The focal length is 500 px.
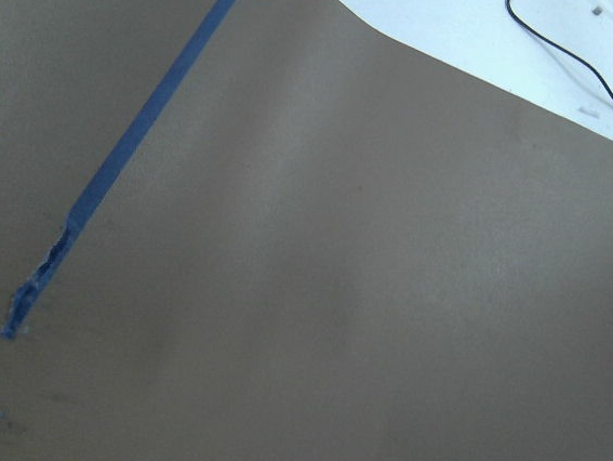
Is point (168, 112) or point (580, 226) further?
point (580, 226)

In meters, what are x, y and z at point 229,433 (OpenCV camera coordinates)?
(-0.034, 0.089, 0.221)

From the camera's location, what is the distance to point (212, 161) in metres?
0.27

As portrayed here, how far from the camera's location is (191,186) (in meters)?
0.26

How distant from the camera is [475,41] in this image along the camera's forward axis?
495mm

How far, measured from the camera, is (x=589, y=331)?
27.5 centimetres

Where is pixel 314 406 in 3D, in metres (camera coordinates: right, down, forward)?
(0.004, 0.081, 0.232)

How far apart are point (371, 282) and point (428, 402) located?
64 mm

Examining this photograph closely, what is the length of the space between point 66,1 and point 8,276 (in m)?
0.17

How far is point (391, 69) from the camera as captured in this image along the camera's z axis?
320mm

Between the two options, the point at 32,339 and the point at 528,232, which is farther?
the point at 528,232

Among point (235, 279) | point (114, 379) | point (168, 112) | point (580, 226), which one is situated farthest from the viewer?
point (580, 226)

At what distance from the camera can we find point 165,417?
0.22 metres

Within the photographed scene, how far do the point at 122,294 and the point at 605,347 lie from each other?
0.26 metres

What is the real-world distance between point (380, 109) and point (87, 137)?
0.17 metres

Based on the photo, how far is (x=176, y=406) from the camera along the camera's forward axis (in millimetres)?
222

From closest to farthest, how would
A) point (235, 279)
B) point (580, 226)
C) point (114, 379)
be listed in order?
1. point (114, 379)
2. point (235, 279)
3. point (580, 226)

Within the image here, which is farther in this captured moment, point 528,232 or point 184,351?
point 528,232

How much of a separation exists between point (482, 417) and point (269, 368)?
0.11 metres

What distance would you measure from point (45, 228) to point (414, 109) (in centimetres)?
21.6

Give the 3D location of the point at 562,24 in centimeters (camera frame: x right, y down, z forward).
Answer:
(27.5, -22.1, 53.1)

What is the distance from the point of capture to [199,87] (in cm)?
28.7

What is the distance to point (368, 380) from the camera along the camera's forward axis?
24.1 cm
